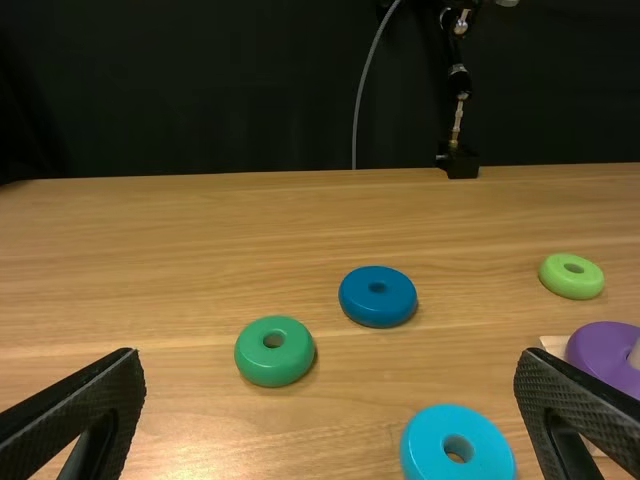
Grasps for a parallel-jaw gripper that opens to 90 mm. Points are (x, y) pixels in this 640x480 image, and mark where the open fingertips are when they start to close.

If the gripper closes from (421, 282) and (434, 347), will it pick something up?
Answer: No

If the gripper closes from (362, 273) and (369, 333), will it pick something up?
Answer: Yes

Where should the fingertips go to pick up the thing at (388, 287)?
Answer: [[328, 294], [427, 306]]

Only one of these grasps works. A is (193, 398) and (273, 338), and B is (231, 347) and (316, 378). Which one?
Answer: B

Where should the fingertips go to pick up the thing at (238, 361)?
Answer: [[221, 363], [327, 350]]

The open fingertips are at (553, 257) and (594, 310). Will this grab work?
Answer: Yes

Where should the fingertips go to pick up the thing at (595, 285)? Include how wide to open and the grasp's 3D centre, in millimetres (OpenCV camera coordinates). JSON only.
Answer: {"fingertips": [[527, 267], [614, 297]], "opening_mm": 75, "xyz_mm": [233, 42, 368]}

